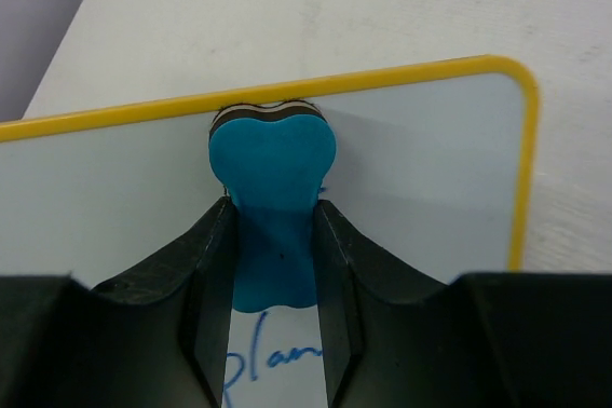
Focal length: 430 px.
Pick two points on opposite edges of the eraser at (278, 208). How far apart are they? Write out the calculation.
Real size: about 6.9 cm
Opposite edges: (269, 106), (287, 305)
Size in the image = sqrt((287 - 269)^2 + (305 - 106)^2) = 200 px
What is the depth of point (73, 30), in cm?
56.5
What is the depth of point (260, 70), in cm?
37.5
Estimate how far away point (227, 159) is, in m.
0.129
